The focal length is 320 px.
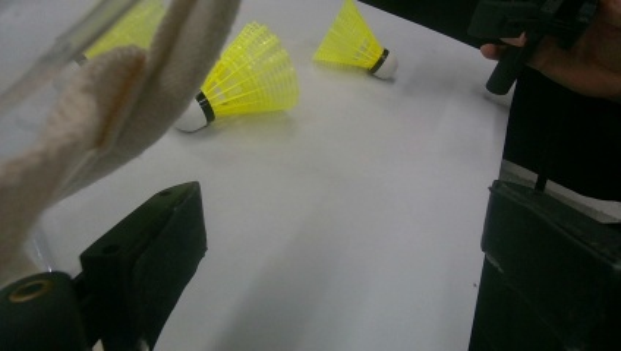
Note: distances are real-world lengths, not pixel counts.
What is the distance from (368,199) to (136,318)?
0.533 feet

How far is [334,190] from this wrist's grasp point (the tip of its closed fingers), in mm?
89

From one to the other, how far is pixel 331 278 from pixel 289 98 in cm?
12.8

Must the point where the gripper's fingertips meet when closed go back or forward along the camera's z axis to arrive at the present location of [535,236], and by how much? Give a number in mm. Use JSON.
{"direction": "back", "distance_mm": 40}

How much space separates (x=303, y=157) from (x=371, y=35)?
6.50 inches

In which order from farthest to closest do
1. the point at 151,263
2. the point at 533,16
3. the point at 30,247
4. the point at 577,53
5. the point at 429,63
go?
the point at 429,63, the point at 577,53, the point at 533,16, the point at 30,247, the point at 151,263

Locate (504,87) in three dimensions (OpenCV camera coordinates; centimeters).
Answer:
(19.6, -9.0, 32.0)

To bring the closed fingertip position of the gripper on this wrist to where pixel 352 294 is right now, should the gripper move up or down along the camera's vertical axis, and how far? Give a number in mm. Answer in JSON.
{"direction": "down", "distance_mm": 51}

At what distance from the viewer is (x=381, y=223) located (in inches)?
7.57

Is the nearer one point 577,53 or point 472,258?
point 472,258

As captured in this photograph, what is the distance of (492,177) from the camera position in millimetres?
252

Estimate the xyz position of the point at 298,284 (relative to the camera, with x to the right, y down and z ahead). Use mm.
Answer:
(-6, 52, 153)

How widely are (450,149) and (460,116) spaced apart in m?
0.07

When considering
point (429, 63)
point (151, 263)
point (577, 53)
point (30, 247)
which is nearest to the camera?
point (151, 263)

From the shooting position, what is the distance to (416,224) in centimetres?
19.9

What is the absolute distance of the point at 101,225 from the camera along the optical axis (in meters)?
0.15

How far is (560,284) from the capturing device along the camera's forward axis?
0.221ft

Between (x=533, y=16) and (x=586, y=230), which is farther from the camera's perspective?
(x=533, y=16)

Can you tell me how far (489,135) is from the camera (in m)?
0.30

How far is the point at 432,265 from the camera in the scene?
0.18 metres

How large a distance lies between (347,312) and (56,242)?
0.449ft

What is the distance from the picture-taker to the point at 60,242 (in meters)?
0.14

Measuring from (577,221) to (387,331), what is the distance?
0.10 metres

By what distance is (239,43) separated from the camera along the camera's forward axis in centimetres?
21.0

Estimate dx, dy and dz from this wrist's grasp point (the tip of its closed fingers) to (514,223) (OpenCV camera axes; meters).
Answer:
(0.042, 0.005, -0.033)

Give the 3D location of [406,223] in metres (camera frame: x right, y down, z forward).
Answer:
(0.059, 0.029, 0.197)

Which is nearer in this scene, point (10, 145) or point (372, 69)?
point (10, 145)
